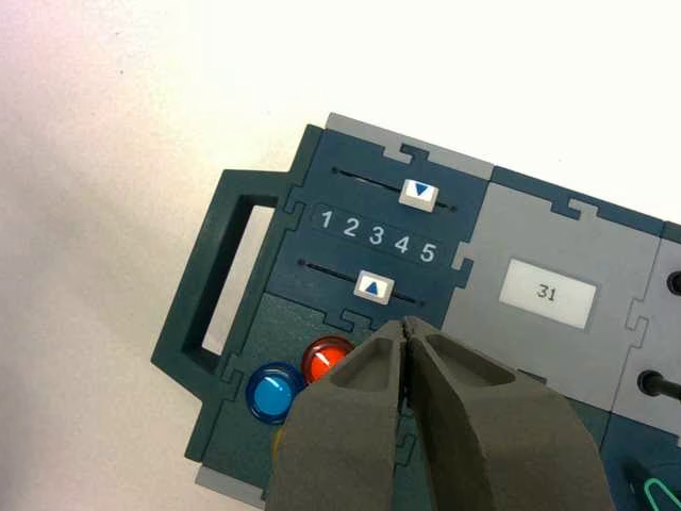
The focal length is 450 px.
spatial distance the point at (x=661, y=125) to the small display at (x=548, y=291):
19.1 centimeters
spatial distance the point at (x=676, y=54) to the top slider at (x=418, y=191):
26.0 centimeters
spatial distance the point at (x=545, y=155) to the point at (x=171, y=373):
29.1 centimeters
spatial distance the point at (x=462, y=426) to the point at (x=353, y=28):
34.7 centimeters
